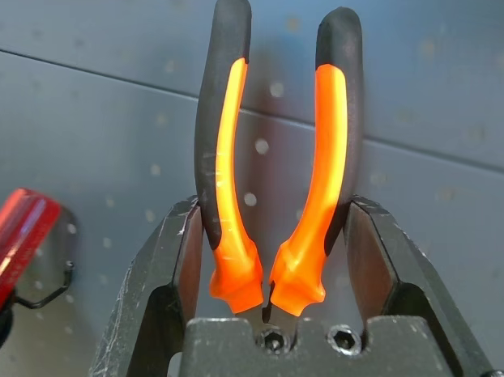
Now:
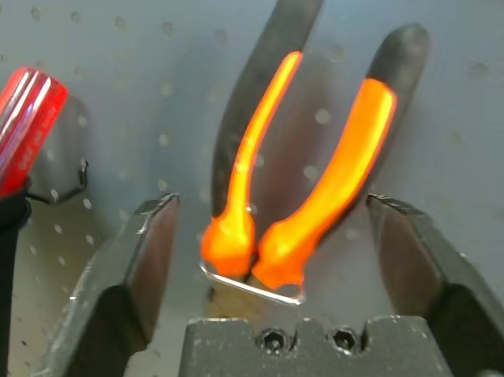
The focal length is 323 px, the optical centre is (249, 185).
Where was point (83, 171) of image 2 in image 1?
[68, 270]
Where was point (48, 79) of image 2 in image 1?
[42, 200]
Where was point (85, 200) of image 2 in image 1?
[68, 296]
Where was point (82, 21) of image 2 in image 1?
[79, 145]
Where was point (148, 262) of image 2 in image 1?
on the gripper
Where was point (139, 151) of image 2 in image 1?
[122, 261]
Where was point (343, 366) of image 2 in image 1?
on the gripper
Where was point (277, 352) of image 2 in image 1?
on the gripper
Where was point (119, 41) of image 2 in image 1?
[111, 167]
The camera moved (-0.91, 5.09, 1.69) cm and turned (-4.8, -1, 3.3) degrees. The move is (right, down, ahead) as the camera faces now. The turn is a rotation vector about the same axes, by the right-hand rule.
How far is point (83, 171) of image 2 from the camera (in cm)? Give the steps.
Match in image 1: (68, 270)
Lens distortion: small
Without the rotation = (68, 270) rotated by (4.8, 1, -3.3) degrees = (83, 251)
Parallax in y = 251 - 171 = 80 px
Pixels from centre = 251 - 185 = 66 px
Depth = (focal length * move down - pixels from centre * move ahead) / parallax = (323 * 5.09 - 66 * 1.69) / 80 = (1644.07 - 111.54) / 80 = 1532.53 / 80 = 19.2 cm
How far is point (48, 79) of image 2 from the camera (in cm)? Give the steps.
Match in image 1: (42, 200)
Lens distortion: small
Without the rotation = (42, 200) rotated by (4.8, 1, -3.3) degrees = (51, 185)
Parallax in y = 185 - 79 = 106 px
Pixels from centre = 185 - 185 = 0 px
Depth = (focal length * move down - pixels from centre * move ahead) / parallax = (323 * 5.09 - 0 * 1.69) / 106 = (1644.07 - 0) / 106 = 1644.07 / 106 = 15.5 cm
